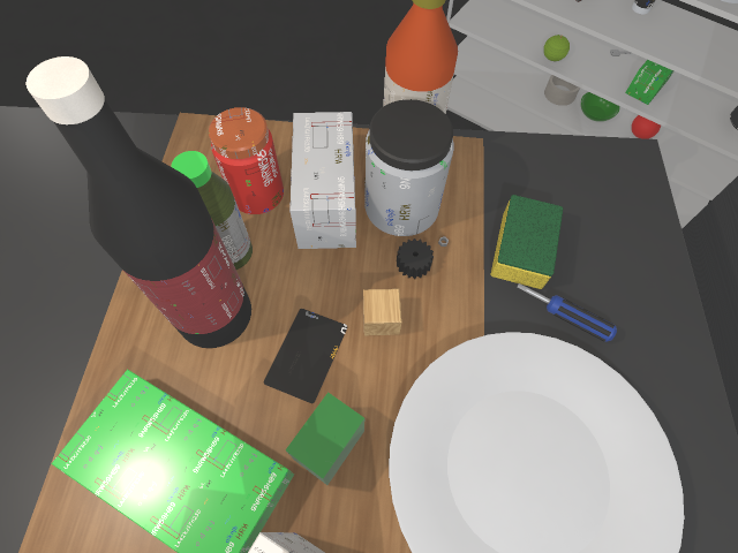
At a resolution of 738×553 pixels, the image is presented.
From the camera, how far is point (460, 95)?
5.524 feet

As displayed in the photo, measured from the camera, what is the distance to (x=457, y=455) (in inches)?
17.89

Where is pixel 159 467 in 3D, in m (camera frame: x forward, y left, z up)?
(0.414, 0.172, -0.157)

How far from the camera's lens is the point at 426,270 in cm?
53.1

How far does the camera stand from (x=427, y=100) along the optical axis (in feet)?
1.645

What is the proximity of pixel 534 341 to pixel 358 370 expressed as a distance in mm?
174

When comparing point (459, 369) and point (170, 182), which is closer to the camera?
point (170, 182)

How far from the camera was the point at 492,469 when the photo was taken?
0.449 meters

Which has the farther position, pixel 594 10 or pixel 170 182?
pixel 594 10

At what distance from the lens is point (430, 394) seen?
467 millimetres

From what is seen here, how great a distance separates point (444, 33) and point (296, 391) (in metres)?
0.359

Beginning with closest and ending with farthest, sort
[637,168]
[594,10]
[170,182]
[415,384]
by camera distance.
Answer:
[170,182] → [415,384] → [637,168] → [594,10]

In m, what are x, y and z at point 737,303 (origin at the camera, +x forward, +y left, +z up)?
(0.693, -0.507, -0.037)

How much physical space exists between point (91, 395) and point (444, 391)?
0.334 metres

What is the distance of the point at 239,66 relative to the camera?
1.748m

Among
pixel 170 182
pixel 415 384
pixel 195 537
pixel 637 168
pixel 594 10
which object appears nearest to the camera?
pixel 170 182

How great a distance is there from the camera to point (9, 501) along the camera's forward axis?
1.430ft

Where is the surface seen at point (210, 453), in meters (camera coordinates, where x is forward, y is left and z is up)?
(0.419, 0.132, -0.147)

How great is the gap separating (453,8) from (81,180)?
172.3 centimetres

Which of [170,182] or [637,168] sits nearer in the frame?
[170,182]

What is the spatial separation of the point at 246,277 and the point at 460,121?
1.293 meters

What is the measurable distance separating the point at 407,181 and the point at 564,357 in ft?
0.741

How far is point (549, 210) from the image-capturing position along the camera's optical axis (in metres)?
0.538
